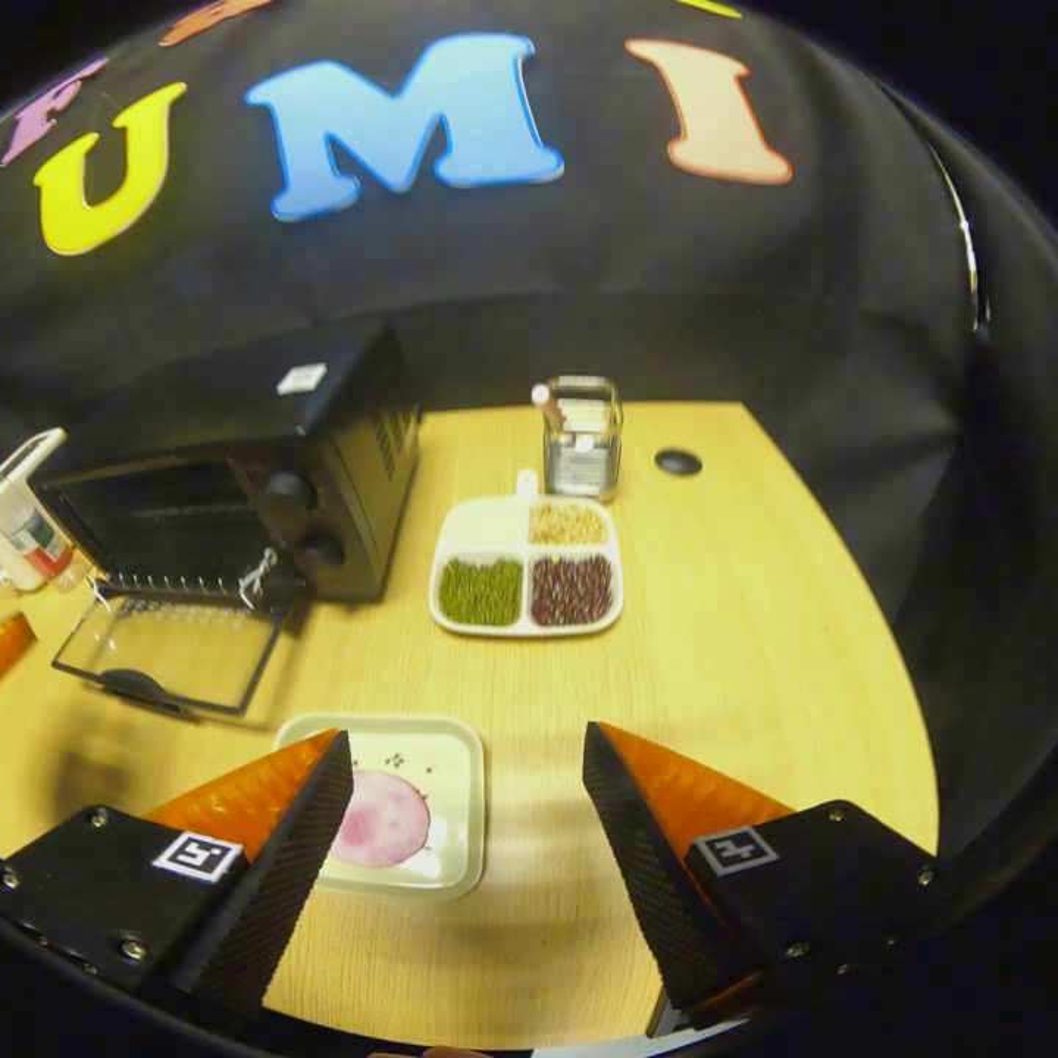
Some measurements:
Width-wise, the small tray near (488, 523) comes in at 16 cm.
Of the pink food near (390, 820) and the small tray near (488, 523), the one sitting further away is the small tray.
